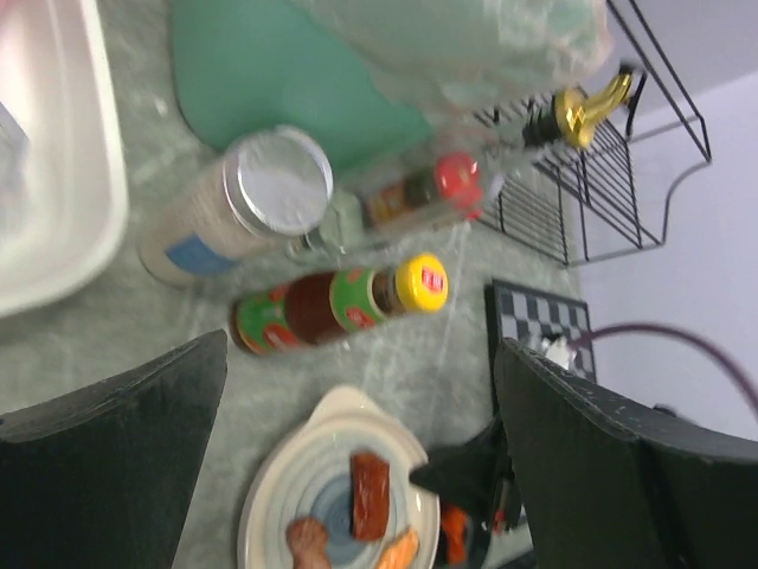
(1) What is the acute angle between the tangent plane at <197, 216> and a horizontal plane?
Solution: Approximately 89 degrees
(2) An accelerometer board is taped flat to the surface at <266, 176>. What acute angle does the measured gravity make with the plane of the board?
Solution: Approximately 87 degrees
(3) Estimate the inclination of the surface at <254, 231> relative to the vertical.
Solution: Approximately 5 degrees
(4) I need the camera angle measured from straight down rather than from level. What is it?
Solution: Approximately 46 degrees
